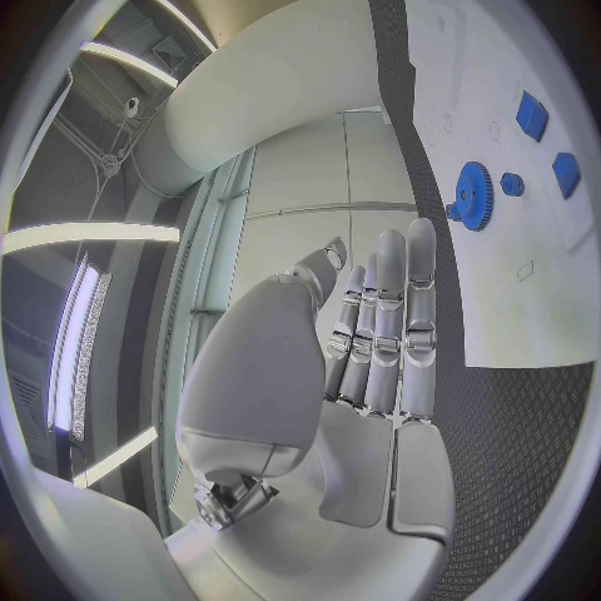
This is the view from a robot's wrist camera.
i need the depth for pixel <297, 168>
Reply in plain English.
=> The camera depth at pixel <297, 168> is 1.35 m.
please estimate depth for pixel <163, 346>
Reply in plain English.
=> The photo places pixel <163, 346> at a depth of 1.38 m.
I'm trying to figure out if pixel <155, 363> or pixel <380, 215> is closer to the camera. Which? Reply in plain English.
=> The nearer to the camera, of pixel <155, 363> and pixel <380, 215>, is pixel <380, 215>.
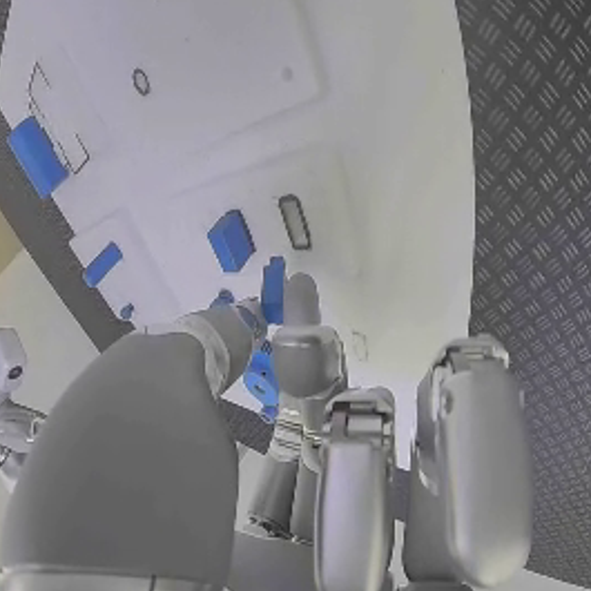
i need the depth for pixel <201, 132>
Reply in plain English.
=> The camera depth at pixel <201, 132> is 0.14 m.
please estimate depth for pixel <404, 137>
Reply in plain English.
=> The photo places pixel <404, 137> at a depth of 0.11 m.
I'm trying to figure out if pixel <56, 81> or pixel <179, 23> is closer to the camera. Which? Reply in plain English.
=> The nearer to the camera, of pixel <56, 81> and pixel <179, 23>, is pixel <179, 23>.
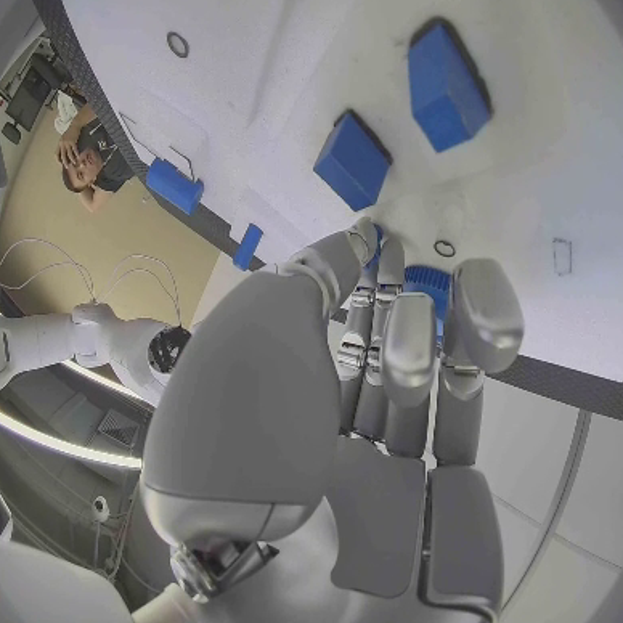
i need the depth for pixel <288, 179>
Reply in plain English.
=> The camera depth at pixel <288, 179> is 0.12 m.
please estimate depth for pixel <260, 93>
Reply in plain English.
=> The photo places pixel <260, 93> at a depth of 0.07 m.
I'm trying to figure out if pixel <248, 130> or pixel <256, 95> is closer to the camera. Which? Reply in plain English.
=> The nearer to the camera, of pixel <248, 130> and pixel <256, 95>, is pixel <256, 95>.
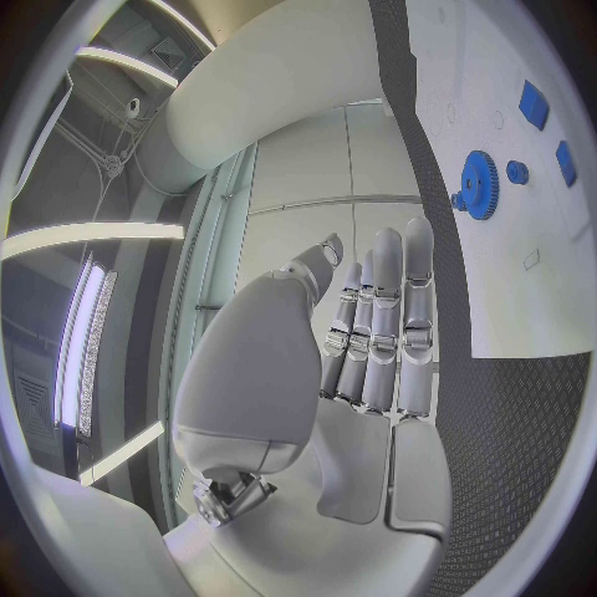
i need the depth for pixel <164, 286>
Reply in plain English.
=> The camera depth at pixel <164, 286> is 1.51 m.
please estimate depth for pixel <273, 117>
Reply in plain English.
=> The photo places pixel <273, 117> at a depth of 0.97 m.
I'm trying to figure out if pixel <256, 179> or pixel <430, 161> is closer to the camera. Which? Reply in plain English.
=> The nearer to the camera, of pixel <256, 179> and pixel <430, 161>, is pixel <430, 161>.
